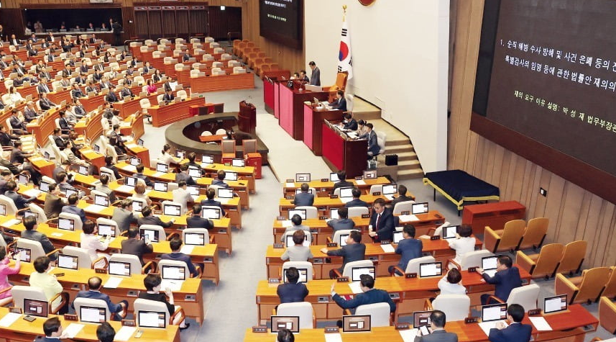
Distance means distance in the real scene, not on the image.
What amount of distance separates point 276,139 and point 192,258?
8651mm

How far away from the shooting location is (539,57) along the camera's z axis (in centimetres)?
1015

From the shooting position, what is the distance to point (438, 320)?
245 inches

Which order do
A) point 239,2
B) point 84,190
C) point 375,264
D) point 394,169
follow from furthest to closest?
point 239,2, point 394,169, point 84,190, point 375,264

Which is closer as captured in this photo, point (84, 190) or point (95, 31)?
point (84, 190)

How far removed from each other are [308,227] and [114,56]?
19.8m

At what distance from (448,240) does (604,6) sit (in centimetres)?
446

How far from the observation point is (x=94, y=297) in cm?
717

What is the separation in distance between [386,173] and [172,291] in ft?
25.7

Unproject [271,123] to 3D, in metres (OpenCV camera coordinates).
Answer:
(-1.24, -1.61, 19.02)

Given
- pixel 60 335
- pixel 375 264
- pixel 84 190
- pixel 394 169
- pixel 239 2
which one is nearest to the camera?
pixel 60 335

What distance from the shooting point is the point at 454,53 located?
13244 millimetres

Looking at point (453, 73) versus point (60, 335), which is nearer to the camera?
point (60, 335)

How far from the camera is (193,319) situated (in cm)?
835

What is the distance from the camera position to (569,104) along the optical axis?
956 centimetres

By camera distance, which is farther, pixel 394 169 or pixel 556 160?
pixel 394 169

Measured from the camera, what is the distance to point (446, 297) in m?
7.13

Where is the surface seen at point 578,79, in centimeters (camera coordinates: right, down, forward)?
(451, -152, 932)

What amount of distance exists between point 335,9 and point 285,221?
36.0 feet

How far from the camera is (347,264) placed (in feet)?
26.3

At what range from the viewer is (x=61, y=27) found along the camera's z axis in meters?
32.5

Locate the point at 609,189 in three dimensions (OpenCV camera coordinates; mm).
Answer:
(4775, 284, 8894)

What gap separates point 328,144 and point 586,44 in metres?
7.31
